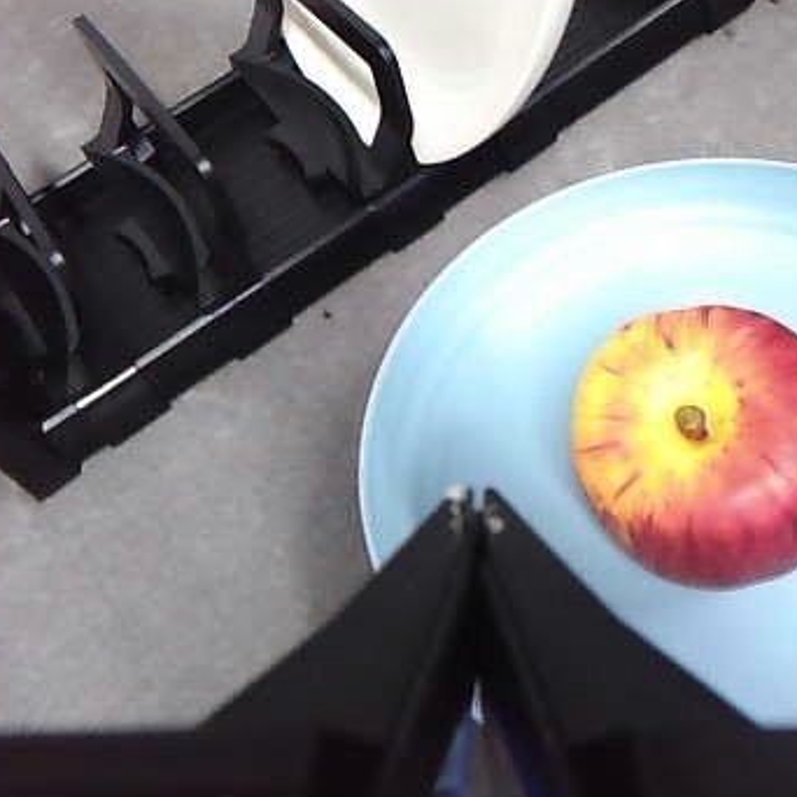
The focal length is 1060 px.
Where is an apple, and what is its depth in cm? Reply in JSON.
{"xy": [714, 455], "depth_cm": 25.1}
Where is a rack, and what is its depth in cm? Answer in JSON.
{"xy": [96, 292], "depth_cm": 38.8}
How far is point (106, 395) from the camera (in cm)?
35.2
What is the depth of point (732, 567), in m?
0.25
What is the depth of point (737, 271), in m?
0.35
